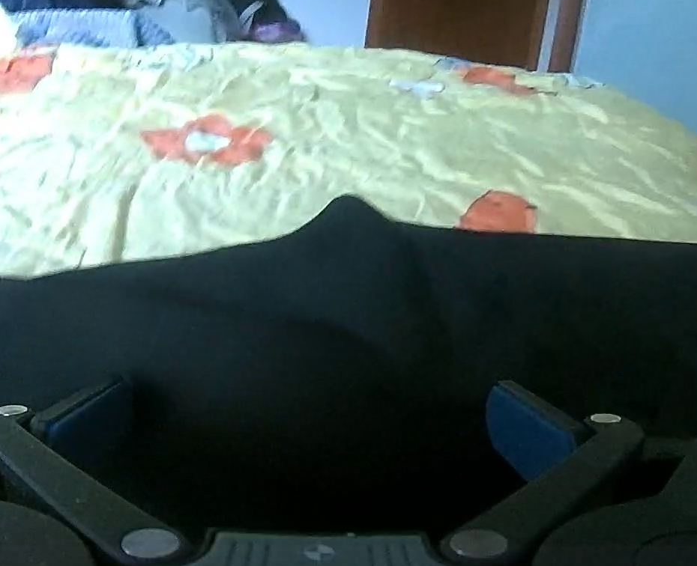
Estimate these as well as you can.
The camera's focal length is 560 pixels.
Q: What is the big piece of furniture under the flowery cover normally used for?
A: Sleeping or resting
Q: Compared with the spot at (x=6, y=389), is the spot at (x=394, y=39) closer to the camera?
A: no
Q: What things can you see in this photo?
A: A bed with a flowery yellow-green cover, dark fabric, a brown door, a pale blue wall, some cloth items at the back and a gripper with two fingers.
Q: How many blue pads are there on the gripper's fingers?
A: Two
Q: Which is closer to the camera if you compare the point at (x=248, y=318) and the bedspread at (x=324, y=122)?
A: point at (x=248, y=318)
